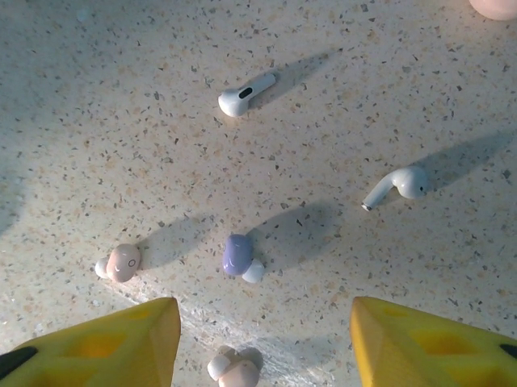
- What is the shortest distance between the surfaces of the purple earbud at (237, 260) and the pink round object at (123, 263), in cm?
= 5
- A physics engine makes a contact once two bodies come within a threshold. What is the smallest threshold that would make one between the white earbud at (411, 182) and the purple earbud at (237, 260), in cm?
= 6
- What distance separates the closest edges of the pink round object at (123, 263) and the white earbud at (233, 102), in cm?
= 9
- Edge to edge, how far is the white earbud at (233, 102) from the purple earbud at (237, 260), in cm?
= 6
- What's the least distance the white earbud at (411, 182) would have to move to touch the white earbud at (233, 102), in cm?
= 8
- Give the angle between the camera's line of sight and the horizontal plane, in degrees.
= 81
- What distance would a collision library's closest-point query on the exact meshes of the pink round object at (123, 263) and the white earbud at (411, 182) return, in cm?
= 12
